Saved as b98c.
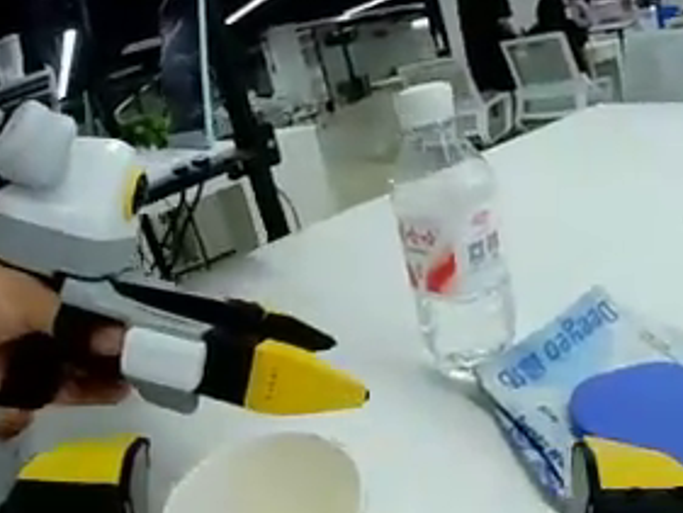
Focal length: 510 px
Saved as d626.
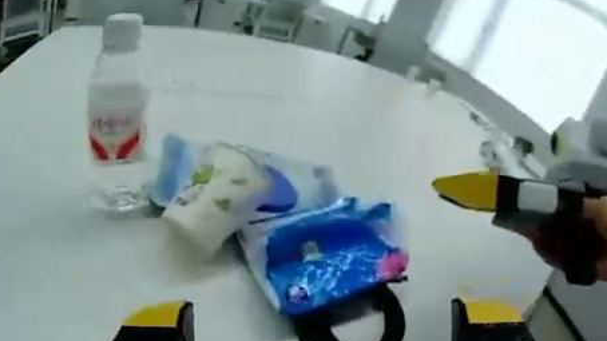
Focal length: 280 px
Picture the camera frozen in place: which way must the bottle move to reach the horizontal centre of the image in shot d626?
Right.
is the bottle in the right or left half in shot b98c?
Right.
